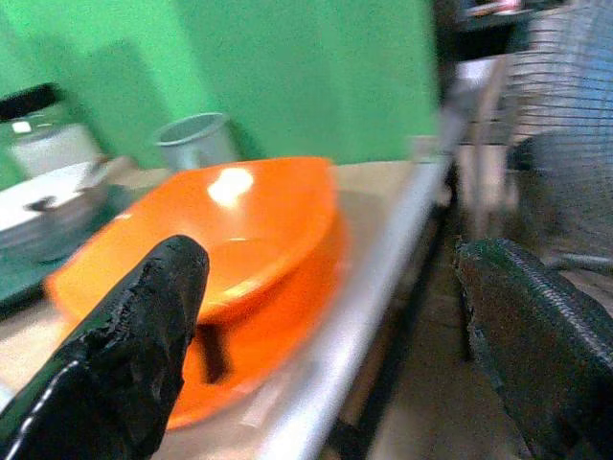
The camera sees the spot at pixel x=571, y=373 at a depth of sixty millimetres.
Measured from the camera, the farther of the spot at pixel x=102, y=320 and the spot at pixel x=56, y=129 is the spot at pixel x=56, y=129.
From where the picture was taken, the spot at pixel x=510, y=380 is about seventy-seven millimetres away.
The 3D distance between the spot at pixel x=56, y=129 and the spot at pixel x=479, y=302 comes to six hundred sixty millimetres.
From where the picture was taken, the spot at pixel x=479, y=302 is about eighty-nine millimetres away.
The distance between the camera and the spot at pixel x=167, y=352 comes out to seventy-two millimetres.
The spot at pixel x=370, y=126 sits three hundred ninety-five millimetres from the camera.
